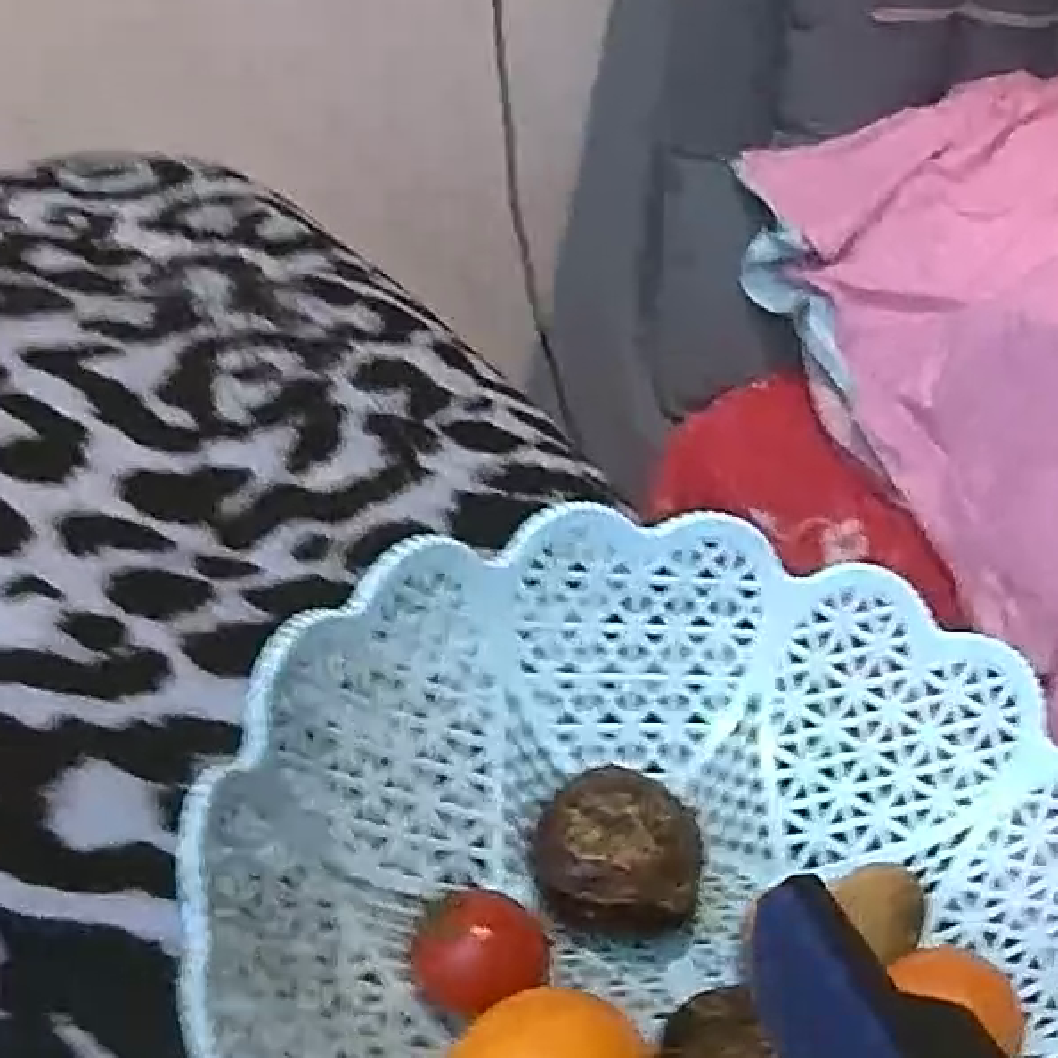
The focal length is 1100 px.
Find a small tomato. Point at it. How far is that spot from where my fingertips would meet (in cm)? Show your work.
Where the fingertips would meet: at (368, 881), depth: about 13.1 cm
Small tomato: at (478, 948), depth: about 19.8 cm
Ahead = object depth - fingertip depth = 19.8 - 13.1 = 6.7 cm
Right of the fingertips: about 2.0 cm
Down from the fingertips: about 3.1 cm
Total distance = sqrt(ahead^2 + right^2 + down^2) = sqrt(6.7^2 + 2.0^2 + 3.1^2) = 7.6 cm
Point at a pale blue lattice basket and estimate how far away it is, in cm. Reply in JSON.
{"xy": [919, 704], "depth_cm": 24.8}
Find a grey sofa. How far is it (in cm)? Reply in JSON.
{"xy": [670, 170], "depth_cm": 122.1}
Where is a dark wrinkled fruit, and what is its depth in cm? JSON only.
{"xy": [620, 850], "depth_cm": 21.7}
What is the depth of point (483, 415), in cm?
37.5
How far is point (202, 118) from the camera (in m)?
1.129
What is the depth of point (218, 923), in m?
0.167
